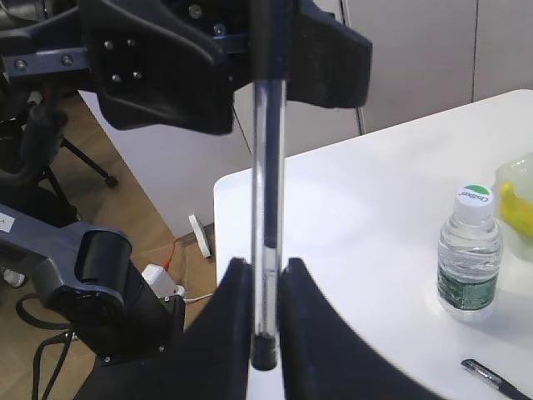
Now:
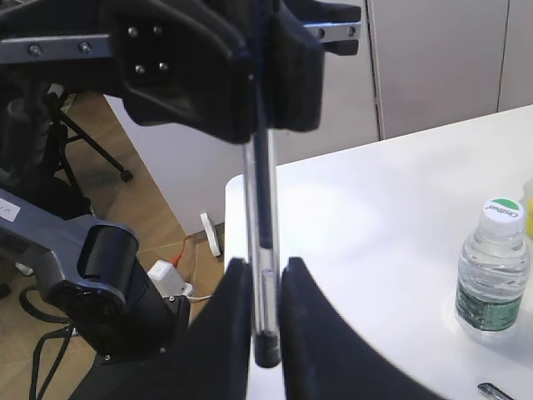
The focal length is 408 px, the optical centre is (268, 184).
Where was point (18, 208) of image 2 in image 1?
[13, 219]
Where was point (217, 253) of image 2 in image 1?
[207, 254]
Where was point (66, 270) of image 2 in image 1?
[64, 275]
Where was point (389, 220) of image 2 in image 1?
[372, 211]
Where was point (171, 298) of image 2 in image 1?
[166, 299]
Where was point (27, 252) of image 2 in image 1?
[23, 261]
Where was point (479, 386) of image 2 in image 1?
[462, 362]
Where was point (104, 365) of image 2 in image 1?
[105, 366]
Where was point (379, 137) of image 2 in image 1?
[360, 132]
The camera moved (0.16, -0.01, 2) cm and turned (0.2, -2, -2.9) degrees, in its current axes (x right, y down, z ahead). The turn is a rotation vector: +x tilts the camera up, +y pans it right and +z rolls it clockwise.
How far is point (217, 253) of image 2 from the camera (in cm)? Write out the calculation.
In image 1: (207, 254)
Lens distortion: small
Corrected for the turn = (207, 254) rotated by (-0.2, 2, 2.9) degrees = (218, 252)
Disparity in x = 218 − 217 = 1 px, too small to triangulate
Depth by eye ≈ 167.7 cm
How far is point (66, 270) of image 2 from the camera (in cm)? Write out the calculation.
In image 1: (64, 275)
Lens distortion: small
Corrected for the turn = (64, 275) rotated by (-0.2, 2, 2.9) degrees = (77, 265)
Disparity in x = 77 − 66 = 11 px
Pixels from centre = 77 − 268 = -191 px
Depth = (focal length × move right − pixels from centre × move ahead) / disparity = (408 × 0.16 − (-191) × 2) / 11 = (65.28 − (-382)) / 11 = 447.28 / 11 = 40.7 cm
